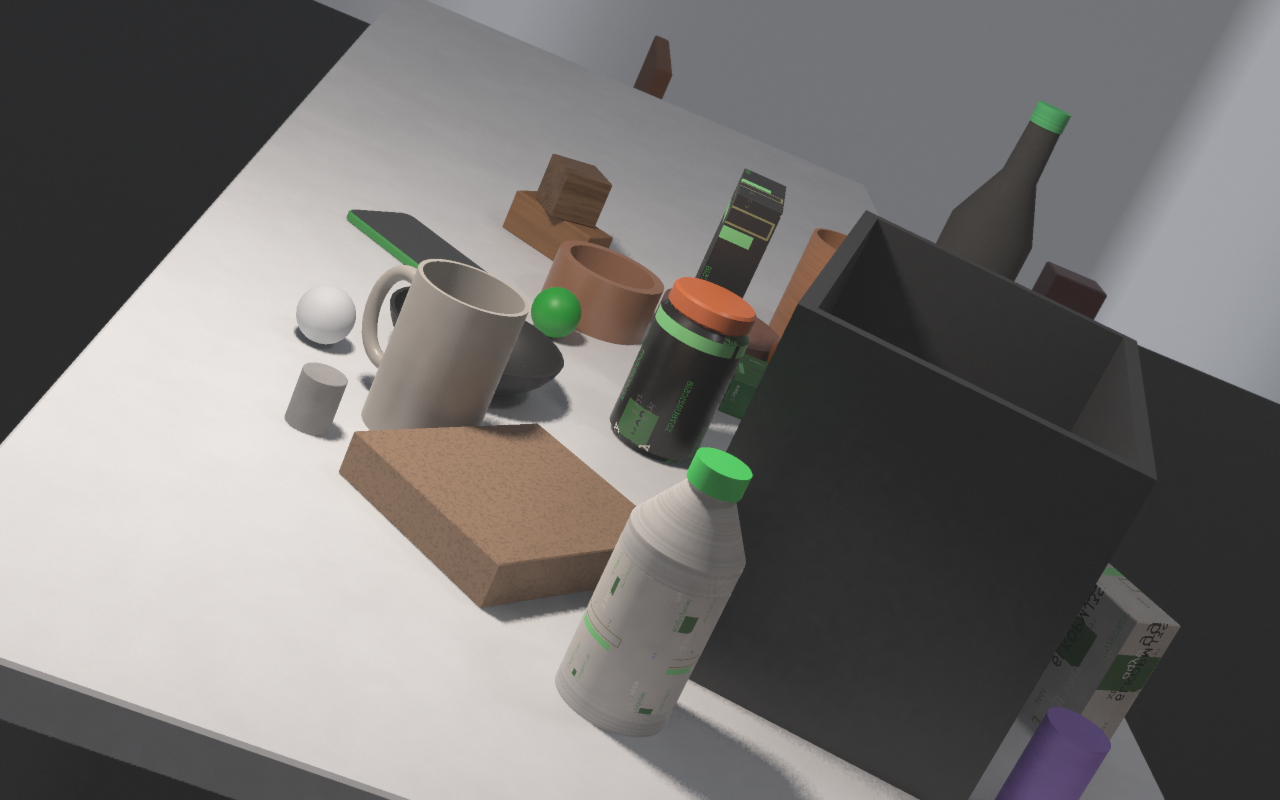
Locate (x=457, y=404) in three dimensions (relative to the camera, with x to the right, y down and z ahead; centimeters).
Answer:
(-11.2, 0.3, 103.0)

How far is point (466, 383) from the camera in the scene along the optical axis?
1025 millimetres

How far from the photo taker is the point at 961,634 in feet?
2.904

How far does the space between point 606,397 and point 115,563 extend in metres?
0.515

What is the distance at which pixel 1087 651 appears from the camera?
3.391 feet

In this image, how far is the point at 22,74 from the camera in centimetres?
370.8

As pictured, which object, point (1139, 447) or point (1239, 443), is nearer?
point (1139, 447)

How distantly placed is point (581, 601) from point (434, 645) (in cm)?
12.7

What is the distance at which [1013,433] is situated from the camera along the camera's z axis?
0.850m

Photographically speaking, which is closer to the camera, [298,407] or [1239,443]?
[298,407]

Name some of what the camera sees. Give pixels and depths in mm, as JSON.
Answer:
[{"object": "ball", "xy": [556, 312], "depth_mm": 1303}]

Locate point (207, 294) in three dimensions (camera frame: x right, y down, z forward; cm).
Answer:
(-29.1, -7.1, 113.0)

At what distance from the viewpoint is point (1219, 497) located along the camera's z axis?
4.615 meters

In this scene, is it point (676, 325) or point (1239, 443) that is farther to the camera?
point (1239, 443)

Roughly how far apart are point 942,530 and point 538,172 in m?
0.969

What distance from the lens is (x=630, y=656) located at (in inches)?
32.85

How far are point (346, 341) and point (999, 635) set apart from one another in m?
0.505

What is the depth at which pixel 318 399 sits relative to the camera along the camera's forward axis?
0.998 meters
